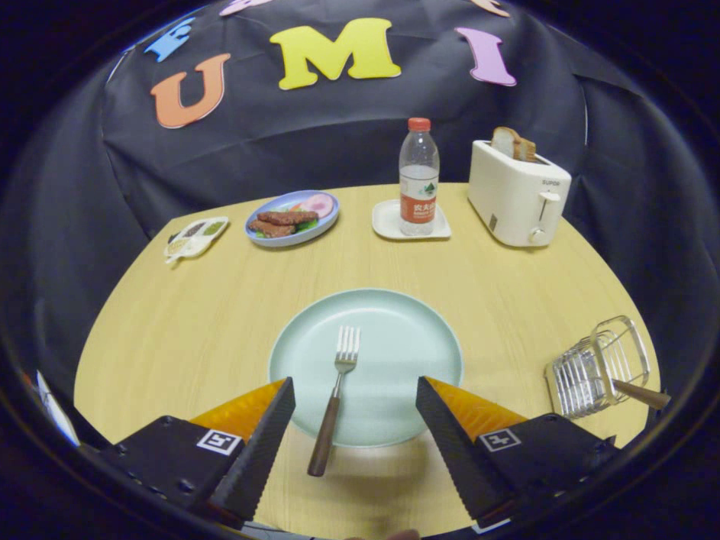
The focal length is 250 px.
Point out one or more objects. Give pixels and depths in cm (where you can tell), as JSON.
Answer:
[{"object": "white toaster", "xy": [517, 192], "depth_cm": 30.2}, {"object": "water bottle", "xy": [418, 179]}, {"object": "wire cutlery holder", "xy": [595, 367]}, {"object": "brown wooden handle", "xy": [642, 393]}, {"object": "small white tray", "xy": [389, 223], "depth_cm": 46.3}, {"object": "fork", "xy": [335, 389], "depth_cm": 22.0}]

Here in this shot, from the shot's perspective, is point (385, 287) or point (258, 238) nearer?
point (385, 287)

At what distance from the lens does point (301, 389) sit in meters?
0.227

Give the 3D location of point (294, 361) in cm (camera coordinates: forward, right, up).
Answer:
(25.3, -7.4, -11.8)

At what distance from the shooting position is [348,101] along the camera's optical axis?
504 mm

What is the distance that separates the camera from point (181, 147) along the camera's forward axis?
1.733 feet

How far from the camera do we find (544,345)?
233mm

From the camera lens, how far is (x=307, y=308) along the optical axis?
28.6 cm

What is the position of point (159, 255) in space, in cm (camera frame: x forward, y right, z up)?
(49.6, -53.8, 4.8)

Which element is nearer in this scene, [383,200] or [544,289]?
[544,289]

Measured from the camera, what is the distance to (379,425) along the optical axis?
0.627ft

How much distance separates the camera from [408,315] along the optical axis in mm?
286

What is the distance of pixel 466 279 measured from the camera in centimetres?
33.8

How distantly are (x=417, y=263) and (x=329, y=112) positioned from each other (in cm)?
52.9

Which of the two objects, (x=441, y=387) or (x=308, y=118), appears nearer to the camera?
(x=441, y=387)

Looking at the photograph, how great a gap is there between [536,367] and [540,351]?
0.027 metres

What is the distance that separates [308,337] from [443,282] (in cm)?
20.3

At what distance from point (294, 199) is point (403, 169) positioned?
0.307 metres
